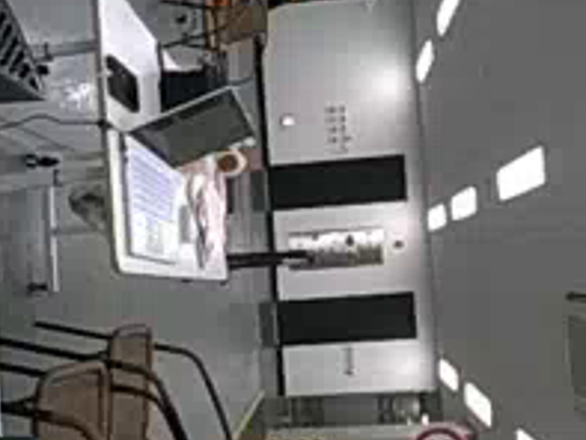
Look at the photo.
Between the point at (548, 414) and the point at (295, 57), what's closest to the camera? point at (548, 414)
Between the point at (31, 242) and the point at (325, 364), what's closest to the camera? point at (31, 242)
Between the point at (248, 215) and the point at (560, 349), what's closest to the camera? point at (560, 349)
